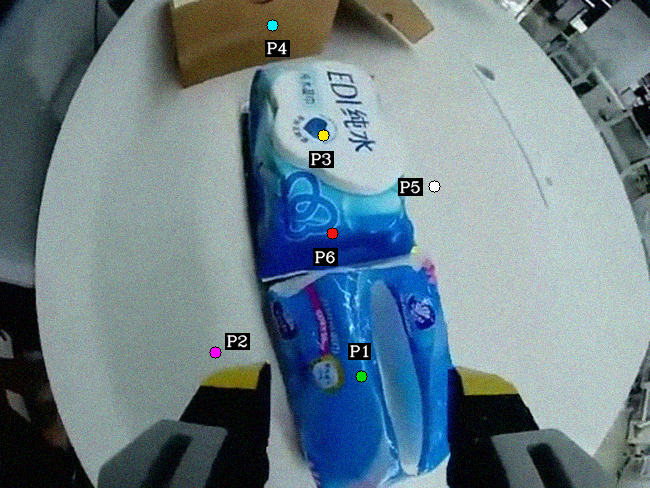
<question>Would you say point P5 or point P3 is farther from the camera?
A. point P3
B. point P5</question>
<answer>B</answer>
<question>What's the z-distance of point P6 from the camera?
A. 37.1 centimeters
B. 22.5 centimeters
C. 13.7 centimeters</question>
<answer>C</answer>
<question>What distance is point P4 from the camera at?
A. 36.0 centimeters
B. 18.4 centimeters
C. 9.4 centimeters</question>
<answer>B</answer>
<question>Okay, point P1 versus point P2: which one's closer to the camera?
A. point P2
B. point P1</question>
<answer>B</answer>
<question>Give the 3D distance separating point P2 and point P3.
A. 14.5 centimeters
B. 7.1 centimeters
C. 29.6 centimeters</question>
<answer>A</answer>
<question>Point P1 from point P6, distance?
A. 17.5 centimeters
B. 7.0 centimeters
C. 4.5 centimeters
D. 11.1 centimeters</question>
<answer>B</answer>
